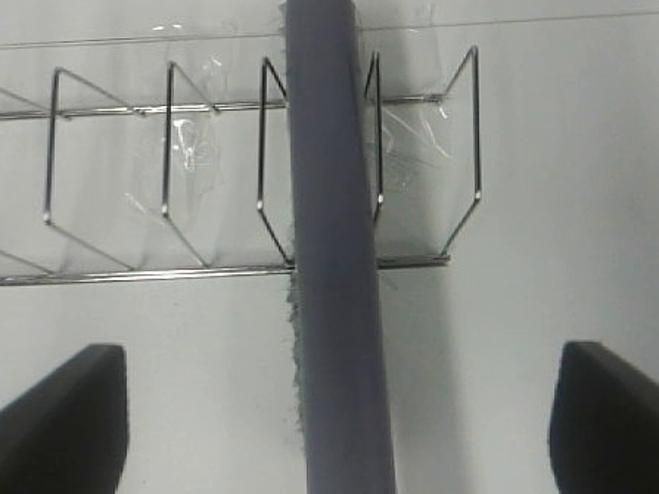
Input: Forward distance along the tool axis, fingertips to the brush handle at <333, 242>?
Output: Roughly 132 mm.
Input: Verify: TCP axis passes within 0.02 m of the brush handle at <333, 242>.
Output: No.
